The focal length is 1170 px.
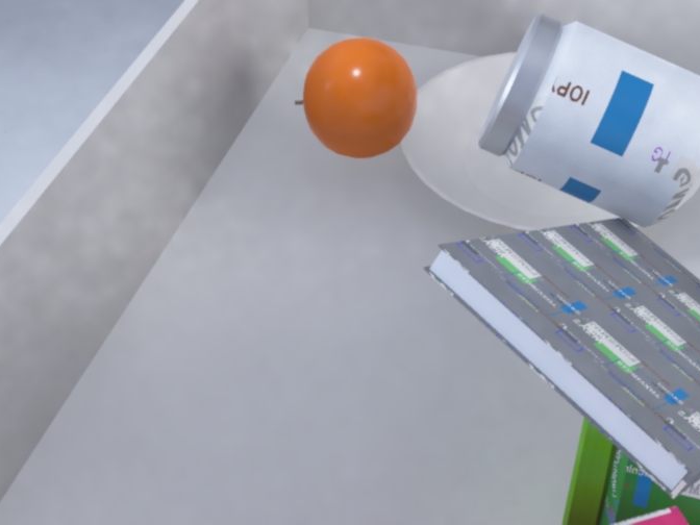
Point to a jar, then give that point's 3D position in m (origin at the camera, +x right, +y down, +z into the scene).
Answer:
(602, 121), at (0.122, -0.068, 0.562)

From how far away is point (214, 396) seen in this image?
22.94 inches

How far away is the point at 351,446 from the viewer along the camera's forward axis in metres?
0.559

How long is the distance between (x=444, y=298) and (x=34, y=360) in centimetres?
21.9

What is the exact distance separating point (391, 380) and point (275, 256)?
11.3 cm

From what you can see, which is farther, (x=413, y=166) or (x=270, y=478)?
(x=413, y=166)

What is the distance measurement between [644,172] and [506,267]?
0.128 m

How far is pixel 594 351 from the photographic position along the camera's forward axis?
0.452 meters

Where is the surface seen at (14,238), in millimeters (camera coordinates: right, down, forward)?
(-143, -10, 500)

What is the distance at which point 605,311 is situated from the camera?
49.2 centimetres

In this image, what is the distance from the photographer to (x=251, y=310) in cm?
62.7

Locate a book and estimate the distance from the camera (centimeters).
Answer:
(625, 339), 47.8 centimeters

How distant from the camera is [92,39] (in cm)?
83.6

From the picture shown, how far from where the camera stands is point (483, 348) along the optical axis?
606 millimetres

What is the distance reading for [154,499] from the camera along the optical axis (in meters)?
0.537

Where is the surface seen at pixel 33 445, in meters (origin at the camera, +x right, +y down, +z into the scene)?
(-0.150, 0.087, 0.557)

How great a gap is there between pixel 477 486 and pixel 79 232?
22.2cm
